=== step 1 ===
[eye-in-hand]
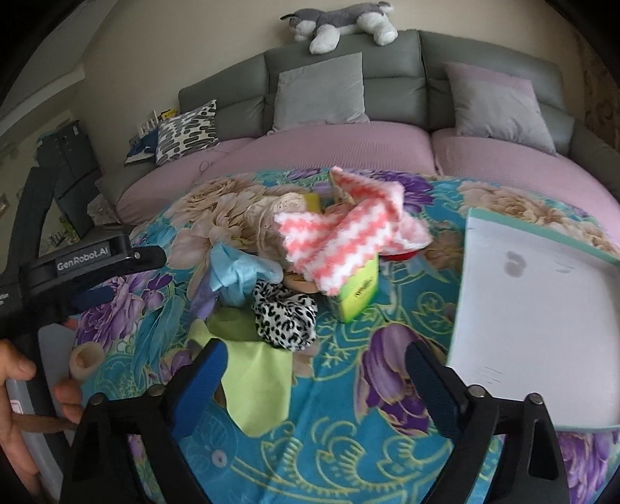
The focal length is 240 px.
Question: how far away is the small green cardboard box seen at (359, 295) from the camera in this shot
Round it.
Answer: Approx. 19 centimetres

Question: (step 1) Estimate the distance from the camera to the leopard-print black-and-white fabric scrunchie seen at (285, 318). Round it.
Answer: Approx. 17 centimetres

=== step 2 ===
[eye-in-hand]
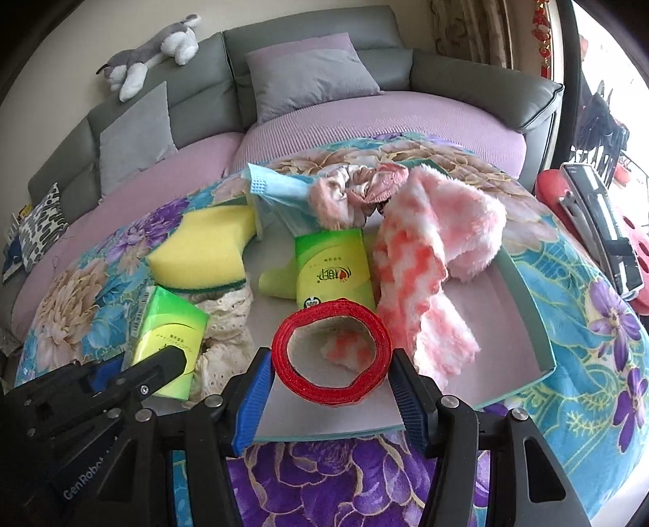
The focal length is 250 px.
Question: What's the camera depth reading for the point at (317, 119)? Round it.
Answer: Approx. 55 centimetres

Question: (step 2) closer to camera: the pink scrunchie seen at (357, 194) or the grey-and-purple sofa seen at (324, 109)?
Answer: The pink scrunchie

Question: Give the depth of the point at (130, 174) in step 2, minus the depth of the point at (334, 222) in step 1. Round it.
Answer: 47 centimetres

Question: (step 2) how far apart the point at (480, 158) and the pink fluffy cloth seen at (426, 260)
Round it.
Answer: Approx. 29 centimetres

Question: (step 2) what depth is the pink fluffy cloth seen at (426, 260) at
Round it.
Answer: Approx. 12 centimetres

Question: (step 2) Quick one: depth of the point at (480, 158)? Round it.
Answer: Approx. 29 centimetres

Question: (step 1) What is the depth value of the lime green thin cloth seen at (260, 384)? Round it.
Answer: Approx. 17 centimetres

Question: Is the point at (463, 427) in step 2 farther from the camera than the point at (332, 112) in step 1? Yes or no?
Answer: No

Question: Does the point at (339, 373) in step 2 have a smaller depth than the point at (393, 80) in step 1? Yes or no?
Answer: Yes

